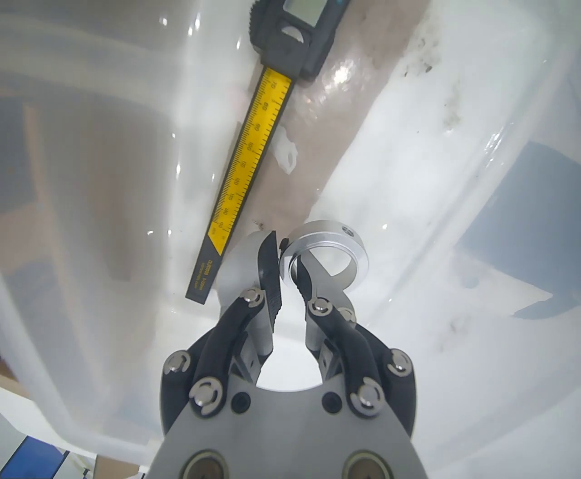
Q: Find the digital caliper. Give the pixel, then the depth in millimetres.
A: <248, 154>, 114 mm
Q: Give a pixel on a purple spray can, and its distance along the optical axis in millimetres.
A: I can't answer that: there isn't a purple spray can in the photo.
